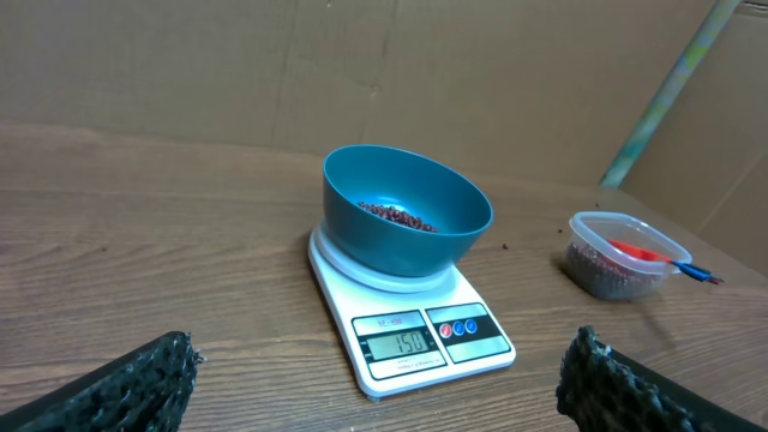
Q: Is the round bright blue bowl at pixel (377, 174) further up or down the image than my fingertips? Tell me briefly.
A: The round bright blue bowl at pixel (377, 174) is further up in the image.
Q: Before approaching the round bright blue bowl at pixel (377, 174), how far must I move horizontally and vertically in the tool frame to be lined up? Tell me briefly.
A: Move the gripper 0.010 meters left and 0.081 meters down.
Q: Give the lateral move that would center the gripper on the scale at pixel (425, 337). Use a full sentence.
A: The left/right displacement of the scale relative to the tool tip is 0.034 meters right.
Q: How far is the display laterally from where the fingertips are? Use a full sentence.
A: The TCP must translate sideways to align with the display, by 0.006 meters right.
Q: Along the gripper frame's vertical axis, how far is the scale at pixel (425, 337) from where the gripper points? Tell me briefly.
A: It's 0.166 meters down.
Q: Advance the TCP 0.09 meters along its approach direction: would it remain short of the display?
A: Yep
